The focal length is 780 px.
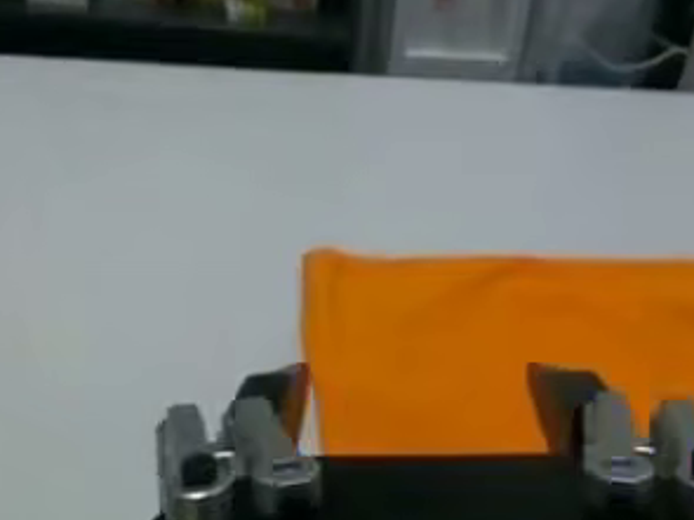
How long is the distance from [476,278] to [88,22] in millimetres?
1456

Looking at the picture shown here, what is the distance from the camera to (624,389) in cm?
38.0

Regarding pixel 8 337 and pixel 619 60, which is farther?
pixel 619 60

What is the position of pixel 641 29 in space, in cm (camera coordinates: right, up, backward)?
(78.7, 61.5, -199.9)

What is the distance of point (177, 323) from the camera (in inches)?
15.66

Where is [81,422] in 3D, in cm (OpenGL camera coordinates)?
(-11.3, -6.9, -34.2)

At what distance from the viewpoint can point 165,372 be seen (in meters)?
0.370

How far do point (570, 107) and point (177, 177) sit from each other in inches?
13.69

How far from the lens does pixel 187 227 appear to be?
1.536ft

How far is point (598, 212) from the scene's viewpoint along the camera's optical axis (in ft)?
1.701

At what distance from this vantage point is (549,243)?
484mm

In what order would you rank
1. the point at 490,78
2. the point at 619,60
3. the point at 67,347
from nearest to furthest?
1. the point at 67,347
2. the point at 490,78
3. the point at 619,60

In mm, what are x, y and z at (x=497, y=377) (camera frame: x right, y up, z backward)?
(73, -56, -377)

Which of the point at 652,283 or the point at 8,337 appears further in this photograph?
the point at 652,283

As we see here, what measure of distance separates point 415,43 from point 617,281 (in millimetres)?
1280

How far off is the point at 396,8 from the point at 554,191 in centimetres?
115.1

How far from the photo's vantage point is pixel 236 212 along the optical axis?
0.484m

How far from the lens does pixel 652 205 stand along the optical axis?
1.739ft

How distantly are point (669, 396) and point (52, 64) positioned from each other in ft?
1.741

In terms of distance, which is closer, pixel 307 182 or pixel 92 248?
pixel 92 248

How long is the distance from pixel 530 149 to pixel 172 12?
1.329 meters

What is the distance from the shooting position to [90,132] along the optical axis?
55.1cm

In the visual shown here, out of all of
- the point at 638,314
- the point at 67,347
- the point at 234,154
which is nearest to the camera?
the point at 67,347
